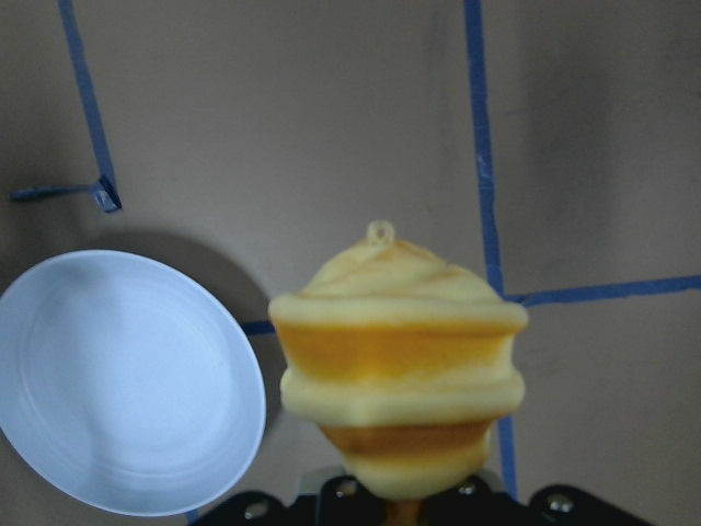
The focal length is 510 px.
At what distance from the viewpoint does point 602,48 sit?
0.293m

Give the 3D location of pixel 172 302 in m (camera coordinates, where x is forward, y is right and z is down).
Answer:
(0.350, -0.128, 0.030)

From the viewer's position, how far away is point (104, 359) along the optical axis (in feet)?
1.205

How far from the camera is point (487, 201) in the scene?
32.1cm

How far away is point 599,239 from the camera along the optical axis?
1.056 feet

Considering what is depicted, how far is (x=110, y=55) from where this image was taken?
1.031 feet

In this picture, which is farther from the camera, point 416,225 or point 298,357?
point 416,225

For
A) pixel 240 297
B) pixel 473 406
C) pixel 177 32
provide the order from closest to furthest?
1. pixel 473 406
2. pixel 177 32
3. pixel 240 297

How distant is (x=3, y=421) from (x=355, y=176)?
11.95 inches

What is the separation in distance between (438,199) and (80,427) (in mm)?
314

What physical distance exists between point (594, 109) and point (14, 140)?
369mm

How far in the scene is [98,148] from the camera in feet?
1.083

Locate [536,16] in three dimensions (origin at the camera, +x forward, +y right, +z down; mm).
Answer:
(292, 103, -140)

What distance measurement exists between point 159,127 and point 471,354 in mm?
279

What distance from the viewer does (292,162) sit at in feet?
1.060

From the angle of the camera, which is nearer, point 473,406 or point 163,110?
point 473,406

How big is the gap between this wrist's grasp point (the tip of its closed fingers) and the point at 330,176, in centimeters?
20.1

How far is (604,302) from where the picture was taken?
332 mm

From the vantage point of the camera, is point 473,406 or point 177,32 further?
point 177,32

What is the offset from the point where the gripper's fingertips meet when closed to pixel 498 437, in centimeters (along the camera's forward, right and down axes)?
(20.3, 9.1, 6.8)

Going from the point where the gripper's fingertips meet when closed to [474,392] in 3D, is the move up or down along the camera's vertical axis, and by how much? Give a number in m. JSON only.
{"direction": "up", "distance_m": 0.030}

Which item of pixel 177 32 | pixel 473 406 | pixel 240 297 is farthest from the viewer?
pixel 240 297

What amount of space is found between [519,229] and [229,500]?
263mm

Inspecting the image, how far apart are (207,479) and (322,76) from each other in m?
0.293

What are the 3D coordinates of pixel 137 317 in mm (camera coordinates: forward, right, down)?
(356, -155, 41)

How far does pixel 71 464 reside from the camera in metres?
0.376

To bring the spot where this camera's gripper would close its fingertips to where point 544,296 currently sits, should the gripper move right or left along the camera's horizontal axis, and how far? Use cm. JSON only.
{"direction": "right", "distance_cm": 11.3}
